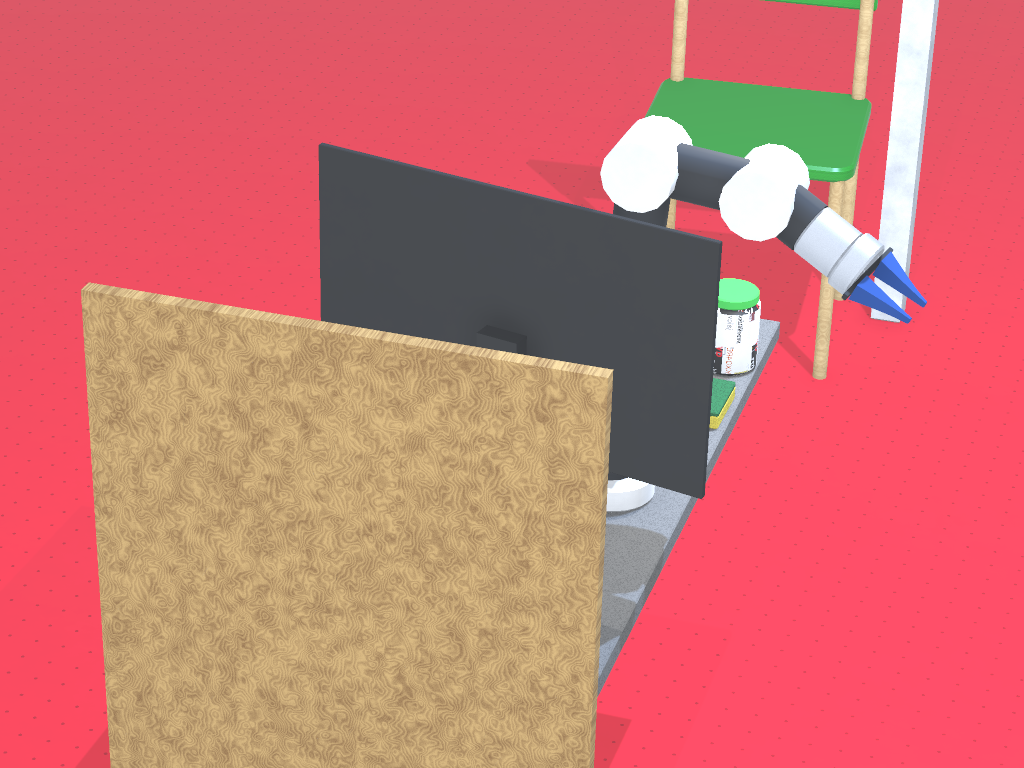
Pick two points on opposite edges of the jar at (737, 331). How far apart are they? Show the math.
Actual span ≈ 13.3 cm
Opposite edges: (734, 375), (741, 280)
Span in pixels = sqrt((741 - 734)^2 + (375 - 280)^2) = 95 px
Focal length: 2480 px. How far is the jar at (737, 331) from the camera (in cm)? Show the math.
Distance from the camera = focal length * actual span / span in pixels = 2480 * 13.3 / 95 = 347.2 cm
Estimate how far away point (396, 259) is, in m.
3.015
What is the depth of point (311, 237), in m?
5.556
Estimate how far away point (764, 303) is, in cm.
531.1
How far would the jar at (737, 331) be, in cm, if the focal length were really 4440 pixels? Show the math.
Distance from the camera = focal length * actual span / span in pixels = 4440 * 13.3 / 95 = 621.6 cm
